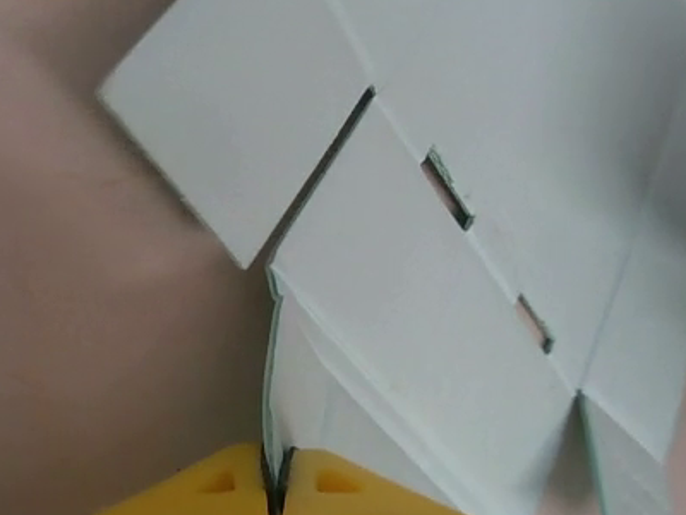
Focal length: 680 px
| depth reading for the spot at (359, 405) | 122 mm |
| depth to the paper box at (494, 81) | 155 mm |
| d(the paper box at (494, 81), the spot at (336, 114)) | 53 mm |
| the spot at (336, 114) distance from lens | 117 mm |
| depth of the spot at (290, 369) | 109 mm |
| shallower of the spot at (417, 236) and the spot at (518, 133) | the spot at (417, 236) |
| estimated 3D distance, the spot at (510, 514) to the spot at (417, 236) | 68 mm |
